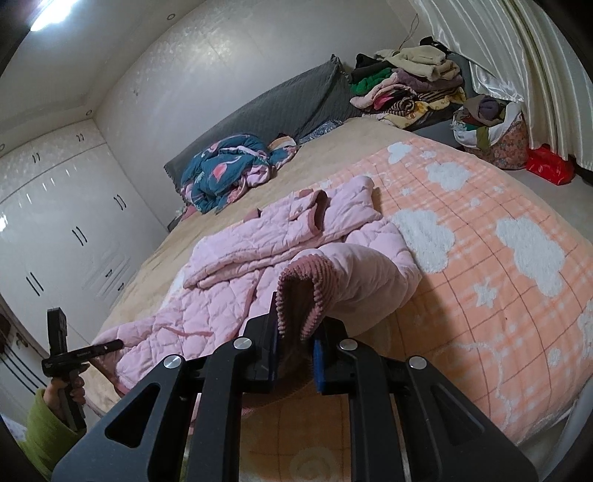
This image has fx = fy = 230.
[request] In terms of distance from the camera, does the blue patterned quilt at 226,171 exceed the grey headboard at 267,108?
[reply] no
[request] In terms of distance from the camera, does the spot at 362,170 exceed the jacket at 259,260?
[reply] yes
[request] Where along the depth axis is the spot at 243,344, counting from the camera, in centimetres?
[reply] approx. 7.4 cm
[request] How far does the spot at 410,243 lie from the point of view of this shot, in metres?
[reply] approx. 0.332 m
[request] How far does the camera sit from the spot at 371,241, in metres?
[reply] approx. 0.339 m
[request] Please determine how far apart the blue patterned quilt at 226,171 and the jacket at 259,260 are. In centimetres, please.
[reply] approx. 106.9 cm
